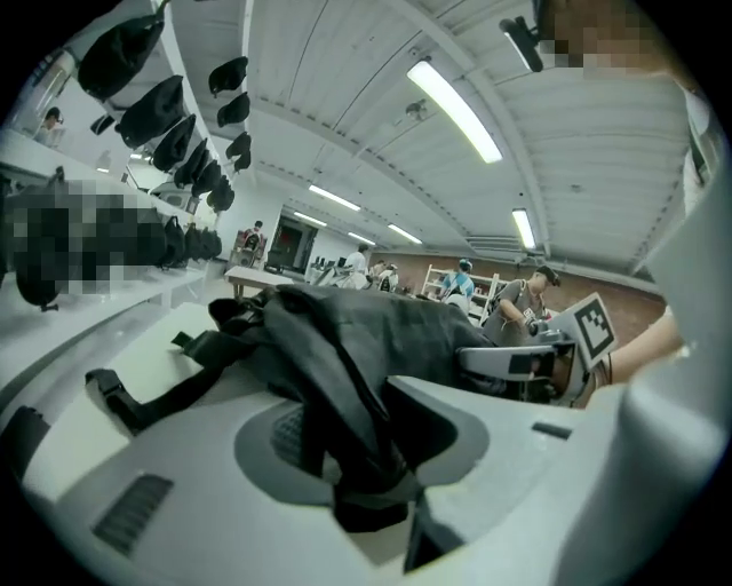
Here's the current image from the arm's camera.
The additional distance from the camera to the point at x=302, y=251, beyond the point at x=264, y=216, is 3.7 ft.
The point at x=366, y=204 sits 14.0 ft from the camera.
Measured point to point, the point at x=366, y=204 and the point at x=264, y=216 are 9.4 ft apart.
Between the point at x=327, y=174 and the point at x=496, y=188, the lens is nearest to the point at x=496, y=188.
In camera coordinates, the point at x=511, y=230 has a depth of 9.4 ft.
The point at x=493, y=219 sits 9.2 ft from the camera.
